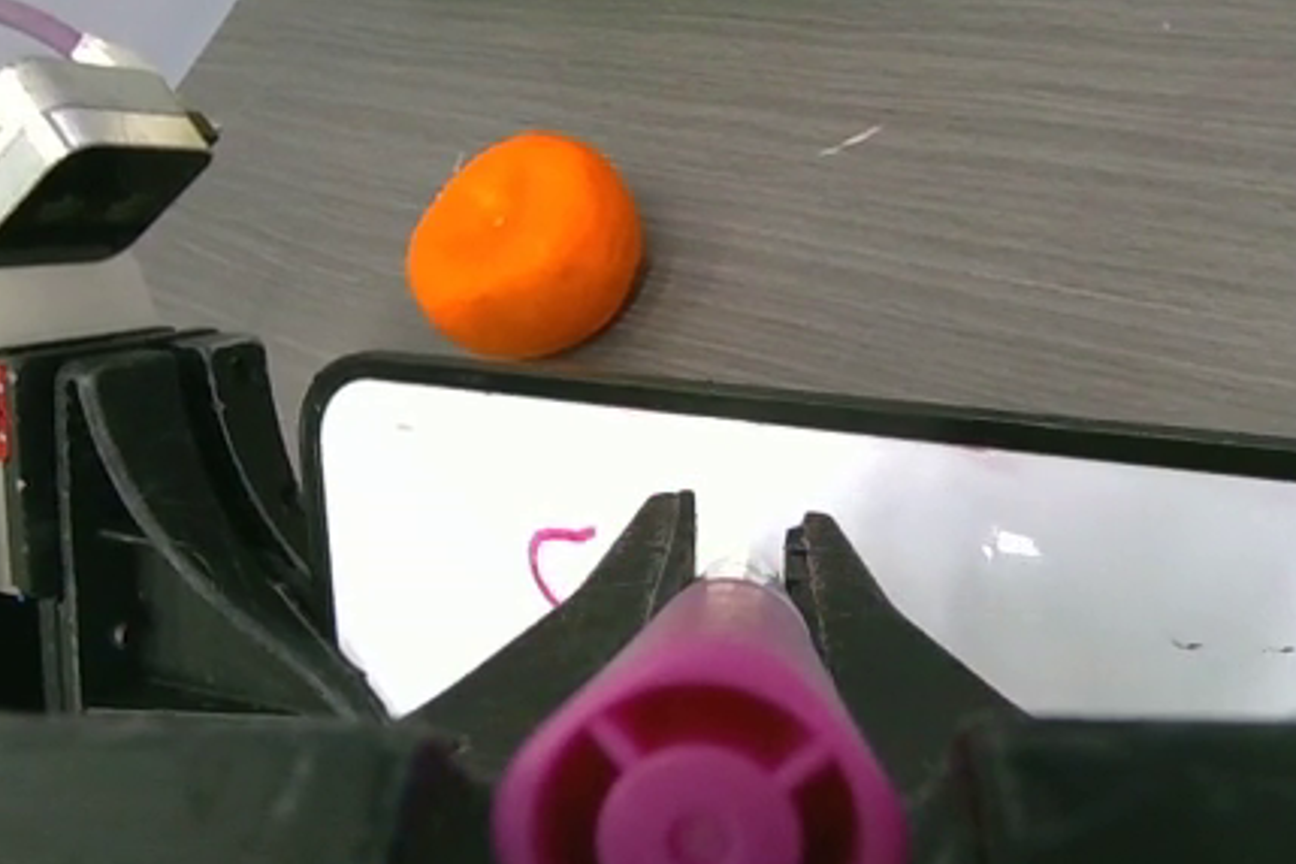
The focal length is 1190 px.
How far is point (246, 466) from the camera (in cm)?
27.2
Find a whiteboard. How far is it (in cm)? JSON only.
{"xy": [1101, 590], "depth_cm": 18.1}
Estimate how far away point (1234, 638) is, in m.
0.172
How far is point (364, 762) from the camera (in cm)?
3.6
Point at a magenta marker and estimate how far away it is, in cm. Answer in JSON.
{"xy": [699, 820], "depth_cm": 4.8}
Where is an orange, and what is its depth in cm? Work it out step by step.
Position in the image: (524, 258)
Edge pixels: (446, 333), (611, 169)
Size in pixels = √((611 - 446)² + (333 - 169)²) = 233 px
Real size ≈ 7.9 cm
Distance from the camera = focal length · real size / size in pixels = 1190 · 7.9 / 233 = 40.3 cm
